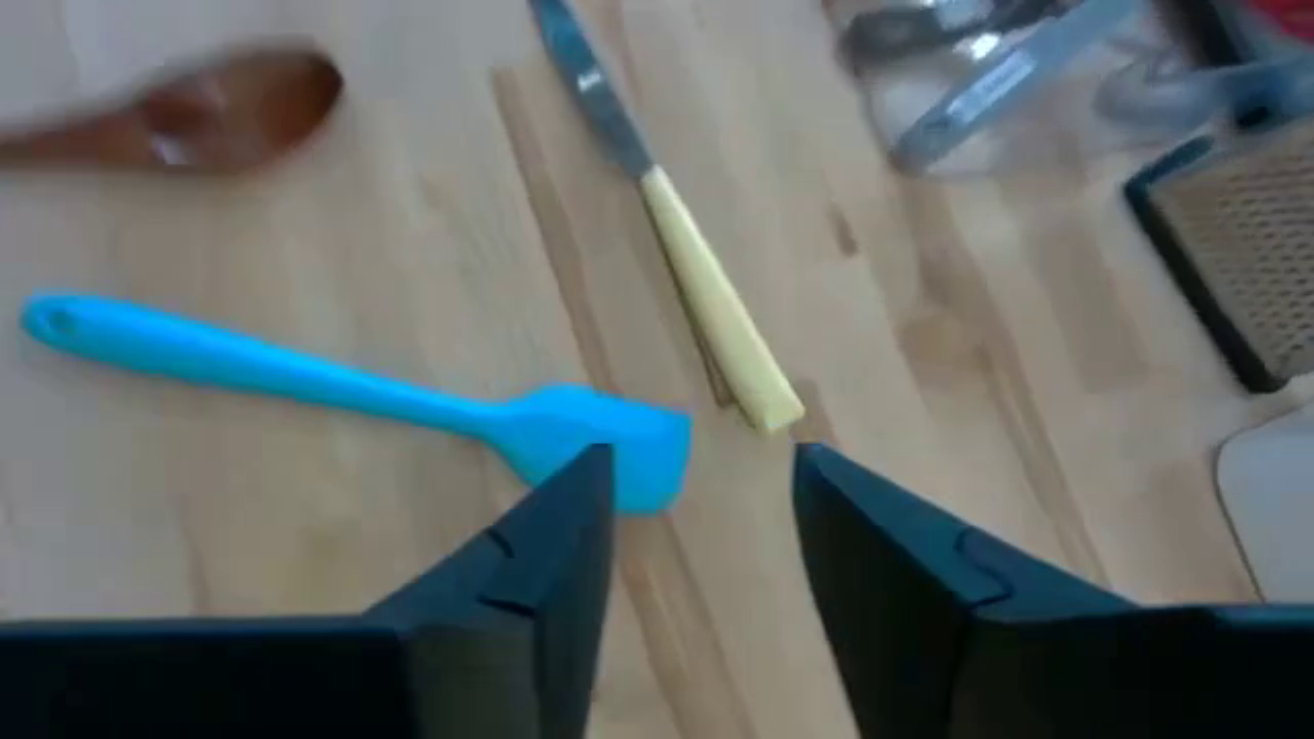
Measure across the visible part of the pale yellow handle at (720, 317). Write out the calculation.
Physical size ≈ 11.0 cm
Edges: (640, 180), (783, 425)
Size in pixels = sqrt((783 - 640)^2 + (425 - 180)^2) = 284 px
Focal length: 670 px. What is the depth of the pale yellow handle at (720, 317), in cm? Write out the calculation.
Depth = focal length * physical size / size in pixels = 670 * 11.0 / 284 = 26.0 cm
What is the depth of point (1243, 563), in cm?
30.5
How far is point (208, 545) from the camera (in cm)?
19.8
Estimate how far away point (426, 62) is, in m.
0.252
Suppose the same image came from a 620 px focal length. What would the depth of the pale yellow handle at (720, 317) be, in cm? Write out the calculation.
Depth = focal length * physical size / size in pixels = 620 * 11.0 / 284 = 24.0 cm
